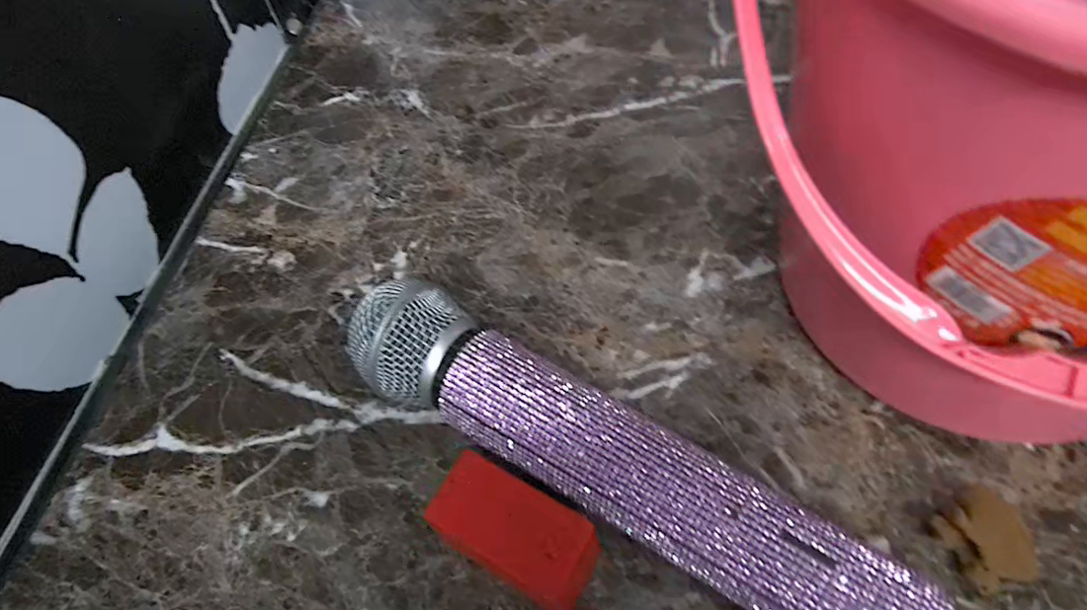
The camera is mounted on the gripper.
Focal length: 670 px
### One person says the glittery microphone is left of the red block located at (491, 514) in the camera view; another says right. Which word did the mistaken person use: left or right?
left

### Would turning the camera left swing it toward or away from the glittery microphone?
away from

